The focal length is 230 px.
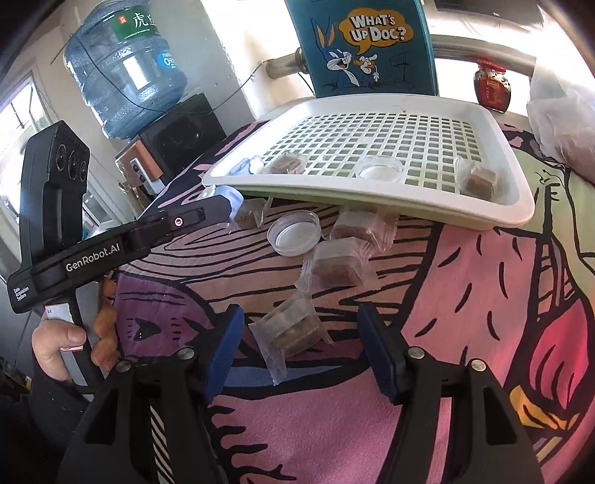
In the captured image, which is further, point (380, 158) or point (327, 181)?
point (380, 158)

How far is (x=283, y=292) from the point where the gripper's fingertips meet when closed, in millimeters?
25

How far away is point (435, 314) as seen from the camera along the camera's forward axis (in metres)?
0.107

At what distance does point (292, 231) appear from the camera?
0.183m

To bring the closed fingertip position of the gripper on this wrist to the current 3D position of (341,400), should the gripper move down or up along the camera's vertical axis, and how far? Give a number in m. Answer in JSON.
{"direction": "down", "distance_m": 0.037}

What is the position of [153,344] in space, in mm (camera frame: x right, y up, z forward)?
(-121, -78, 149)

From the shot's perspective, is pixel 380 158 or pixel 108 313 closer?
pixel 108 313

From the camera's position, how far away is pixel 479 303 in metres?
0.099

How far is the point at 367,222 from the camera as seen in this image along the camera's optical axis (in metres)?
0.144

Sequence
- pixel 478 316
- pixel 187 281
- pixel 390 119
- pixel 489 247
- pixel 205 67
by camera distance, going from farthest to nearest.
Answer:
pixel 205 67, pixel 390 119, pixel 187 281, pixel 489 247, pixel 478 316

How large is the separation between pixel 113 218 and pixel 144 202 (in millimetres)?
1211

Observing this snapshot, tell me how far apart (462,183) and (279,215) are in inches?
6.22

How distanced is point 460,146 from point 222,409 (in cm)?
30.5

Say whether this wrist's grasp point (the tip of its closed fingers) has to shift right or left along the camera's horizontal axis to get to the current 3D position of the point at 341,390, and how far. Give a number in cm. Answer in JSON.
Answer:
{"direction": "right", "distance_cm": 2.0}

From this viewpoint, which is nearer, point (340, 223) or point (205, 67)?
point (340, 223)

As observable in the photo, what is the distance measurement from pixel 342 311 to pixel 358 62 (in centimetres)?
45.5

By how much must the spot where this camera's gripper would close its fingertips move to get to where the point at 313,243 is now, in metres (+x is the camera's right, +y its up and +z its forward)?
(0.009, 0.041, 0.035)

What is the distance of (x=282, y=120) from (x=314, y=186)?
0.768 feet

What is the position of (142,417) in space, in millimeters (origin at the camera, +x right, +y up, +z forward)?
(-53, -57, 48)

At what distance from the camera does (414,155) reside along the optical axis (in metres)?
0.189

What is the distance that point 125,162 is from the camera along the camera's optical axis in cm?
41.6

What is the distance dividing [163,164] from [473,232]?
54.3cm

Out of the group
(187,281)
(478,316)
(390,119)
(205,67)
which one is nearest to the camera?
(478,316)

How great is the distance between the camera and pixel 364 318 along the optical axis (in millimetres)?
102

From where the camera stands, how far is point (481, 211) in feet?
0.323

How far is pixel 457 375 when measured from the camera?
2.38 inches

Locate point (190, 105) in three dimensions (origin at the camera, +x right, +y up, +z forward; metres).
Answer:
(-0.266, 0.355, 0.435)
